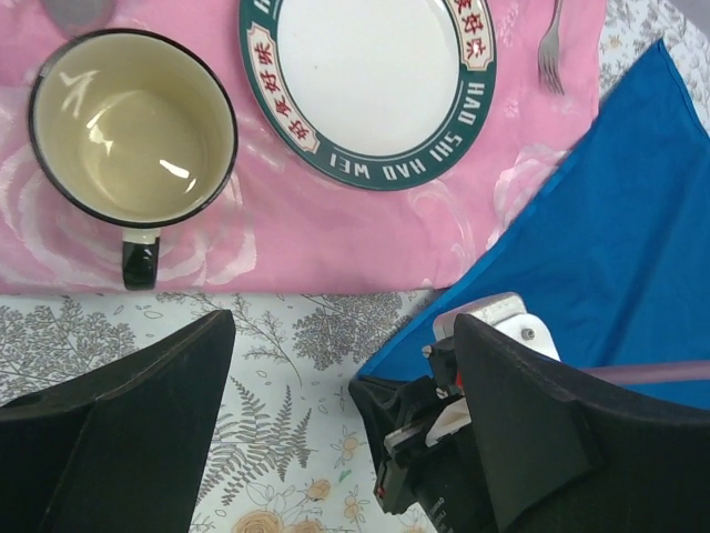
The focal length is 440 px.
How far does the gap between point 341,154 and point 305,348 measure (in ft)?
0.481

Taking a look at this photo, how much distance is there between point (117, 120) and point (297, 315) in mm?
175

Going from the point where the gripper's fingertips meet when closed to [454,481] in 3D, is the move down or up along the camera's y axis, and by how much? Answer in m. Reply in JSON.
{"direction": "down", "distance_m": 0.090}

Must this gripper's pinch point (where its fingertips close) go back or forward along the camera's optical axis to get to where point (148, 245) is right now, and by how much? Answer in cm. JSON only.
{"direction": "forward", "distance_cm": 6.9}

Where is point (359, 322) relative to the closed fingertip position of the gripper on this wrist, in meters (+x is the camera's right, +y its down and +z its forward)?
(0.012, 0.024, 0.200)

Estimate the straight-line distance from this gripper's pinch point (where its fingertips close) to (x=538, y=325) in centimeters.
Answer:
10.4

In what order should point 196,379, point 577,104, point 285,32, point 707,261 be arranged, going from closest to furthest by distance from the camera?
point 196,379
point 285,32
point 577,104
point 707,261

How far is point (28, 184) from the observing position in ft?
0.793

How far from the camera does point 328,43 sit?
306 millimetres

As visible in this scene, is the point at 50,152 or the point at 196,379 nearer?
the point at 196,379

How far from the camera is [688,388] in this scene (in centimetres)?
52.3

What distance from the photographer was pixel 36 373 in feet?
0.880

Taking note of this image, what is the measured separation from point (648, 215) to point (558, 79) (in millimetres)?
189

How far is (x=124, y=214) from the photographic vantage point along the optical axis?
0.703 feet

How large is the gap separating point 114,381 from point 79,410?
0.019m

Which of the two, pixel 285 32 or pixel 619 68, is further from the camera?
pixel 619 68

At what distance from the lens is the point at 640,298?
47.1cm

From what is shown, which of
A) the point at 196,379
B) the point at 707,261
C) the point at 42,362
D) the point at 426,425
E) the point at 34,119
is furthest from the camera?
the point at 707,261

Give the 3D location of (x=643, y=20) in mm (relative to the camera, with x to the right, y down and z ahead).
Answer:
(300, -251, 433)

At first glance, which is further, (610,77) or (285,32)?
(610,77)

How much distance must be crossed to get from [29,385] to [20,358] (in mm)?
18

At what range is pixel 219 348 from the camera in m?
0.135

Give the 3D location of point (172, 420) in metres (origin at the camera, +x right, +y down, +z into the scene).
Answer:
(-0.040, 0.034, 0.099)

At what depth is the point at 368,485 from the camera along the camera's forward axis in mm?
369

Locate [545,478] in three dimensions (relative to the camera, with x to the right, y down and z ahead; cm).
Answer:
(3.8, 4.0, 8.3)

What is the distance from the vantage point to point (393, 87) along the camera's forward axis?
1.071 feet

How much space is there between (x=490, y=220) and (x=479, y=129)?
2.99 inches
